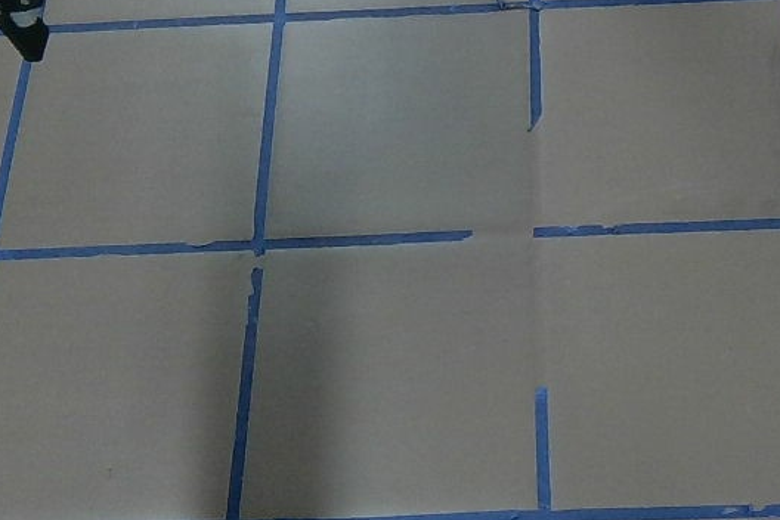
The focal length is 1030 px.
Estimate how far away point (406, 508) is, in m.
0.792
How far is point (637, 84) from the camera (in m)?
0.942
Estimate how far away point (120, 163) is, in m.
0.937
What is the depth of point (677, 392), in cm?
82.4
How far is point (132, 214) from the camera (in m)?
0.911
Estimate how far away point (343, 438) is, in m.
0.823
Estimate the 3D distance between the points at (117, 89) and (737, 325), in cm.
60.9
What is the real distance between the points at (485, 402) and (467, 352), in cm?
4.4
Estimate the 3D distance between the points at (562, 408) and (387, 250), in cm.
20.4
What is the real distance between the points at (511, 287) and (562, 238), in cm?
6.0
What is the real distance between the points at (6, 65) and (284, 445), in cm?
48.3
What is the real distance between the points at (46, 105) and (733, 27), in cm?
64.3
